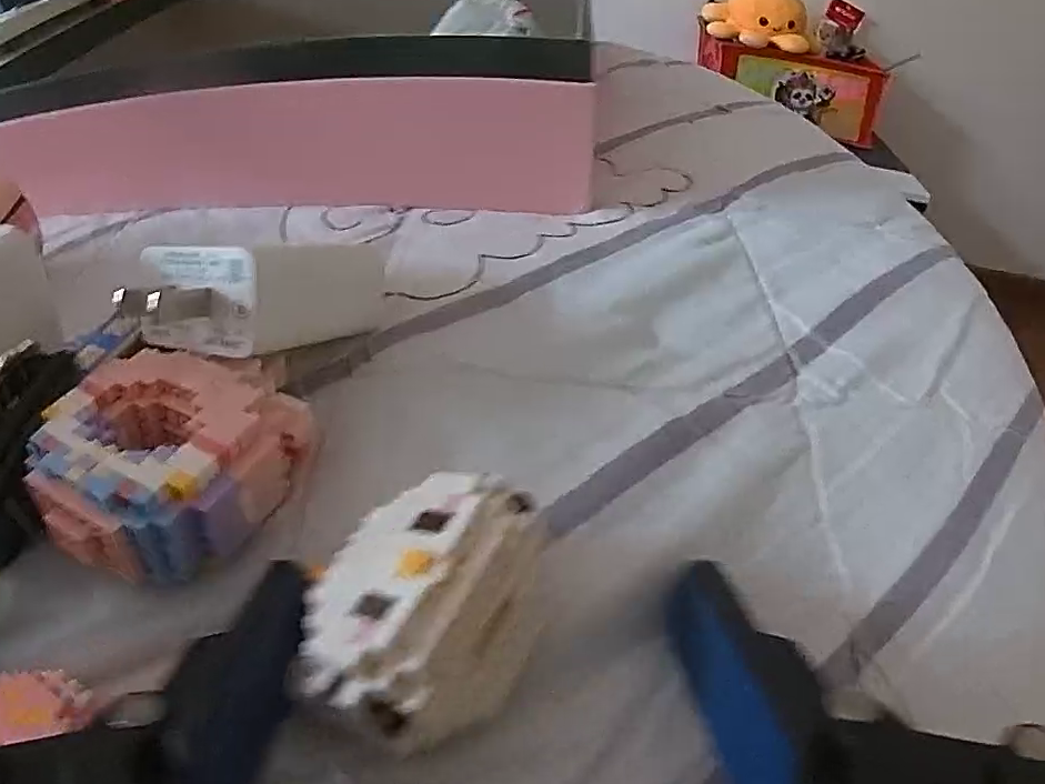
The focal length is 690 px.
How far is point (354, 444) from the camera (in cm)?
14.2
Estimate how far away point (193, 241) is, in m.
0.21
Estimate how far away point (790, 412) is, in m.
0.15
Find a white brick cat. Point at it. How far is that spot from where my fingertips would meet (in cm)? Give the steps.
Where the fingertips would meet: pixel (493, 591), depth ~ 12.9 cm
White brick cat: pixel (430, 620), depth ~ 8.9 cm
Ahead = object depth - fingertip depth = 8.9 - 12.9 = -4.0 cm
Right of the fingertips ~ -0.9 cm
Down from the fingertips ~ -0.7 cm
Total distance = sqrt(ahead**2 + right**2 + down**2) = sqrt((-4.0)**2 + (-0.9)**2 + (-0.7)**2) = 4.2 cm
